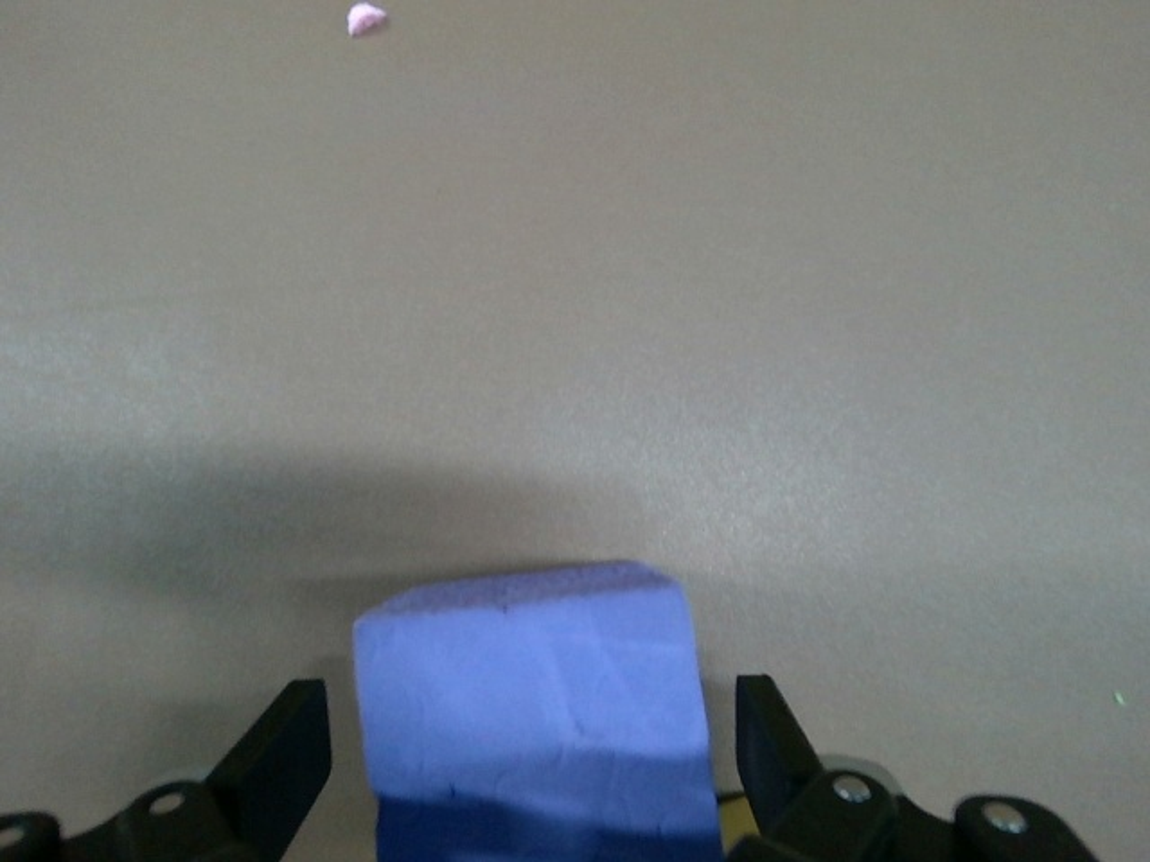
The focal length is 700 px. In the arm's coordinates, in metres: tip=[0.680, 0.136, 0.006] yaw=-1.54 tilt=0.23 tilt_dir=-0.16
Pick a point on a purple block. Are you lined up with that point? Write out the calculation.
Purple block: at (530, 699)
Where the gripper would land: (533, 686)
Gap right in the picture: about 0.000 m
Gap up in the picture: about 0.011 m
Picture right, in the arm's axes = (cos(yaw), sin(yaw)) = (cos(-1.54), sin(-1.54)) = (0.031, -1.000)
Picture up, in the arm's axes = (-sin(yaw), cos(yaw)) = (1.000, 0.031)
Move = gap right * picture right + gap up * picture up = 0.000 * (0.031, -1.000) + 0.011 * (1.000, 0.031) = (0.011, 0.000) m
New position = tip + move = (0.680, 0.136) + (0.011, 0.000) = (0.691, 0.136) m
Distance to move = sqrt(0.011^2 + 0.000^2) = 0.011 m
Lined up (within 0.02 m)? 0.011 < 0.02, so yes
